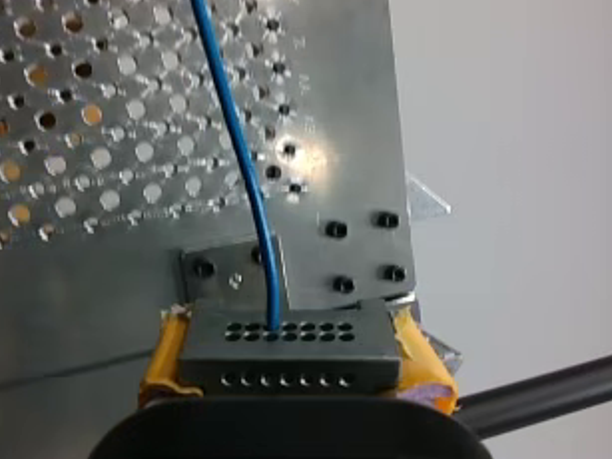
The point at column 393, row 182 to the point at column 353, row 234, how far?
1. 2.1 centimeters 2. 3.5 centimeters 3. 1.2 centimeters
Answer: 2
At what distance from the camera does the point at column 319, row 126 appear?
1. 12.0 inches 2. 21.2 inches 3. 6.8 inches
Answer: 1
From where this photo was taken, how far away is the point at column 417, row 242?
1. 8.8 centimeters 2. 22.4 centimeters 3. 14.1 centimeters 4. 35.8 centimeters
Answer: 4
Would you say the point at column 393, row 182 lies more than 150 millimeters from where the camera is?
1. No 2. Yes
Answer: 2
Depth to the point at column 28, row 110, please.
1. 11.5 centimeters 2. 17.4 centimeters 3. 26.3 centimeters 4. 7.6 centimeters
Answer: 3
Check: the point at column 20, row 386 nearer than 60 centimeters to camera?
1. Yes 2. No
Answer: 1
